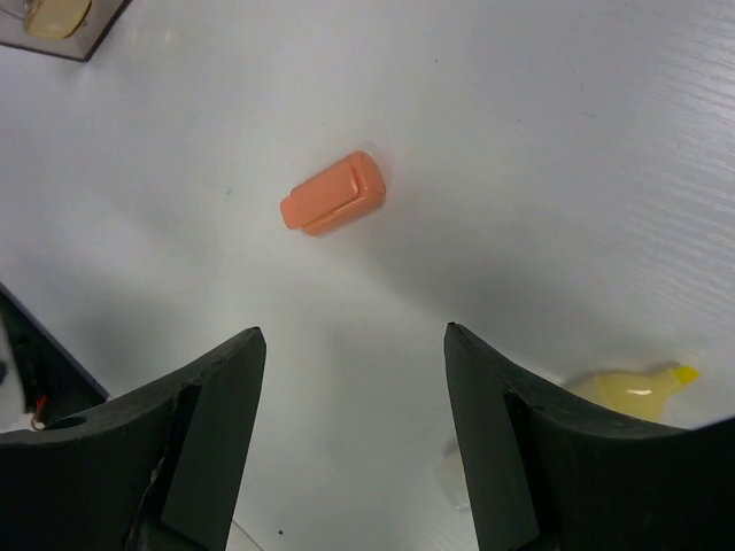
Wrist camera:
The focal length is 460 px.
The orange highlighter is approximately 23 millimeters in width.
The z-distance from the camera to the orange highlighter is 185 millimeters.
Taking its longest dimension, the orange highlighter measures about 48 millimeters.
